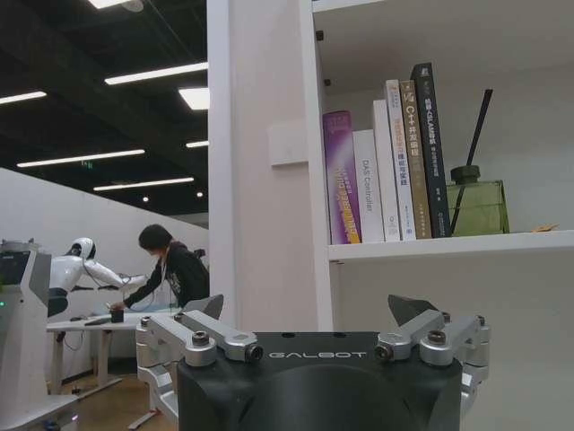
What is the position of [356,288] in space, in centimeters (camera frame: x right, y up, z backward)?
(13.0, -12.9, -65.4)

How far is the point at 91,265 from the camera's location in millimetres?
2547

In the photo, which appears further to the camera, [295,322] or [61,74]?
[61,74]

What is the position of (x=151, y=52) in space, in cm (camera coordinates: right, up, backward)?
(-171.7, 211.4, -444.9)

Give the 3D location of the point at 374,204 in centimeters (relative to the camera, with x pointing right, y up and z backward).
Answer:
(12.3, 2.1, -49.4)

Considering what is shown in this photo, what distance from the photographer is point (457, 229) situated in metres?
0.526

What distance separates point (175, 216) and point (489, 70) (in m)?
6.448

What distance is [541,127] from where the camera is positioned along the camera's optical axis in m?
0.636

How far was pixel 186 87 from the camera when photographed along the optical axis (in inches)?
188.28

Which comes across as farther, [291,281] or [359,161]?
[291,281]

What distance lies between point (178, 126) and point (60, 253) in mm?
3112

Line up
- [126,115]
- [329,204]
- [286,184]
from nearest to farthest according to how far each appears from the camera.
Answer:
[329,204], [286,184], [126,115]

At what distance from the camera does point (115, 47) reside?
4301 mm

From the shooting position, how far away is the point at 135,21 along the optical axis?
12.832ft

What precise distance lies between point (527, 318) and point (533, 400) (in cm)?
13.3

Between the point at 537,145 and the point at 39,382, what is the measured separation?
2694mm

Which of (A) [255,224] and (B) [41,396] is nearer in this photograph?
(A) [255,224]

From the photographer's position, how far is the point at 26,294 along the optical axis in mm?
2059

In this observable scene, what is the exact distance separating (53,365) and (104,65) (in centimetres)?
368.3

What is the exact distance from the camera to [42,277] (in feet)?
7.105

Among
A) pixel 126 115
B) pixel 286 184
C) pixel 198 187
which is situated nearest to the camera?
pixel 286 184

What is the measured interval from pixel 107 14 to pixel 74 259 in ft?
9.181

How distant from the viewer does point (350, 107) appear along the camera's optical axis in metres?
0.709
